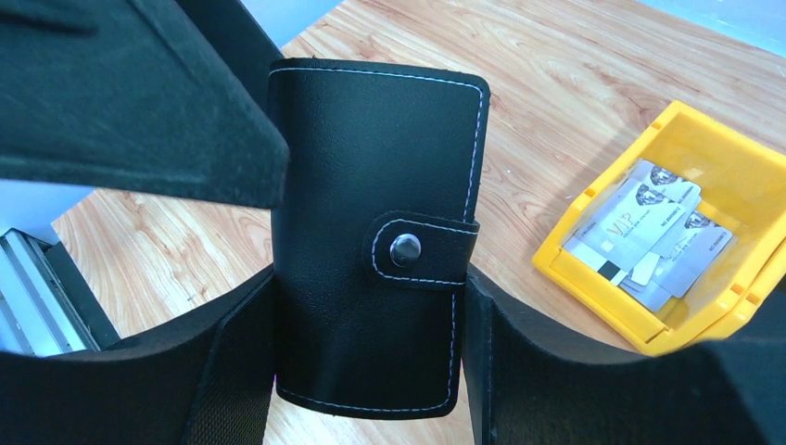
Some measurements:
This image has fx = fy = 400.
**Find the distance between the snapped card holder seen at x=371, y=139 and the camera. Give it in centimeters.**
The depth of the snapped card holder seen at x=371, y=139 is 11.3 centimeters.

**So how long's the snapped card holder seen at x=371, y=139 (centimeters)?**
Measured along its longest side, the snapped card holder seen at x=371, y=139 is about 10.2 centimeters.

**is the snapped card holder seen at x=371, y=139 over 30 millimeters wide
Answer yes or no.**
yes

